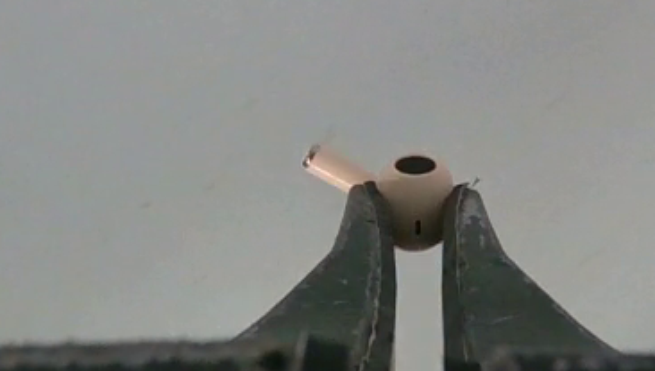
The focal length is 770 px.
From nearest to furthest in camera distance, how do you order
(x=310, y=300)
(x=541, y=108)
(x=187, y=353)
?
(x=187, y=353) → (x=310, y=300) → (x=541, y=108)

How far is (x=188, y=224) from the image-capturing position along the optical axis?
0.354 meters

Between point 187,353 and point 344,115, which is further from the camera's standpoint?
point 344,115

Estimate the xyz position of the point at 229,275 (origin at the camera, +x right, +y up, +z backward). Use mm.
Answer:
(-42, -39, -354)

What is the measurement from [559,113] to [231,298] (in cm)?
17.0

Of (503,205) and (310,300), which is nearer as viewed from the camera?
(310,300)

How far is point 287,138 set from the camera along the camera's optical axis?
1.153 ft

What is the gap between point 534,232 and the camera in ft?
1.145

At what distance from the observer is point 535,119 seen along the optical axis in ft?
1.143

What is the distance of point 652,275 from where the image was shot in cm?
34.8

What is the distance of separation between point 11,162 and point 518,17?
23.5cm

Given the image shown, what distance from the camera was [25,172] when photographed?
35.5 cm

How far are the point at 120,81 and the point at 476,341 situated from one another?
0.990 ft

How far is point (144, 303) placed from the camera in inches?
13.97

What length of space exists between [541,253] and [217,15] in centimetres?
18.3

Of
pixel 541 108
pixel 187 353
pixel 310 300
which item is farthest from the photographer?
pixel 541 108

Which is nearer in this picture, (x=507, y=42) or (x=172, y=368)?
(x=172, y=368)

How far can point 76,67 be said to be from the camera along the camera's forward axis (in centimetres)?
35.4

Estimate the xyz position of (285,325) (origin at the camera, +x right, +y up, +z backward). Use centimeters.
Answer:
(-0.4, -1.5, -8.4)

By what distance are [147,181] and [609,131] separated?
8.34 inches

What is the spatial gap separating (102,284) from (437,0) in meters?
0.195

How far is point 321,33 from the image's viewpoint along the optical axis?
1.149 ft

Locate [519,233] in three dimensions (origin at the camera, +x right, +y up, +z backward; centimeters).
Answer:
(8.9, -2.2, -34.9)
